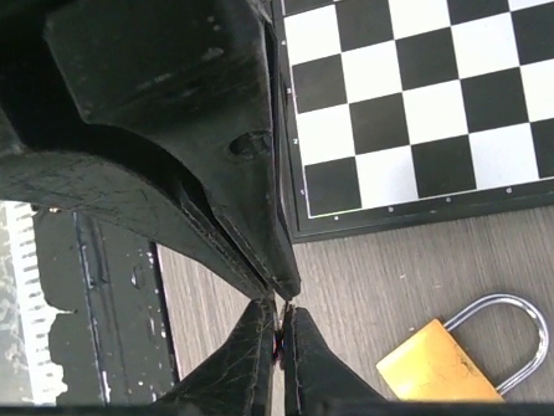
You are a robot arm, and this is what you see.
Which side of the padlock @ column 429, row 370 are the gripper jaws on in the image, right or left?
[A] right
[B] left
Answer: [B] left
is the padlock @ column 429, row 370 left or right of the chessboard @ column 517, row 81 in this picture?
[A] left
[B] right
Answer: [A] left
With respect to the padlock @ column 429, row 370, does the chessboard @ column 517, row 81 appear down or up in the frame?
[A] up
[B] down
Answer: [A] up
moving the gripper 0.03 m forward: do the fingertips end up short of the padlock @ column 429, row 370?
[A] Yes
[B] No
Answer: [A] Yes
